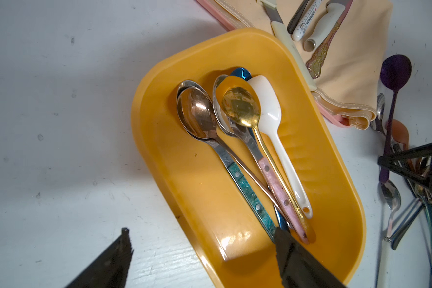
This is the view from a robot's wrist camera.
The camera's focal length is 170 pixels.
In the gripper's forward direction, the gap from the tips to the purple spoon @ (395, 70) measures 25.9 centimetres.
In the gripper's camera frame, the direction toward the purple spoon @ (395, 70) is up.
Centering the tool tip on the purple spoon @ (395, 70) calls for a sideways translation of 34.7 centimetres right.
